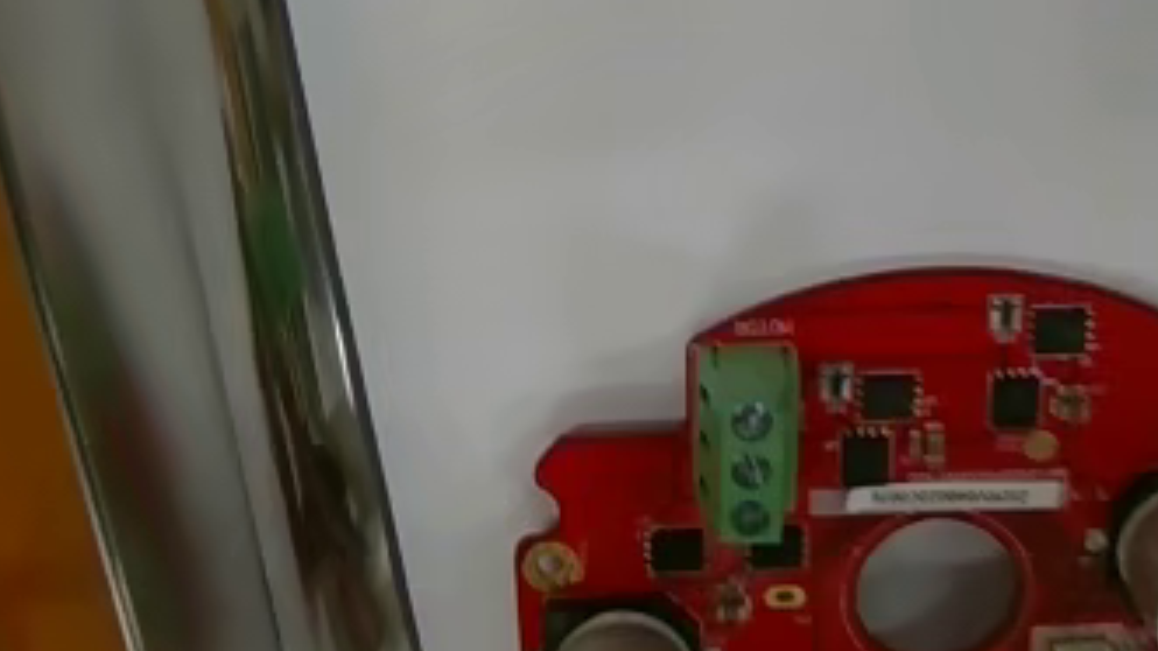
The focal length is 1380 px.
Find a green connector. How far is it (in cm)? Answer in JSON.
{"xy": [746, 411], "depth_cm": 14.1}
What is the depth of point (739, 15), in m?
0.131
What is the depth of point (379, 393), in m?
0.144
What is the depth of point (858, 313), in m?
0.142
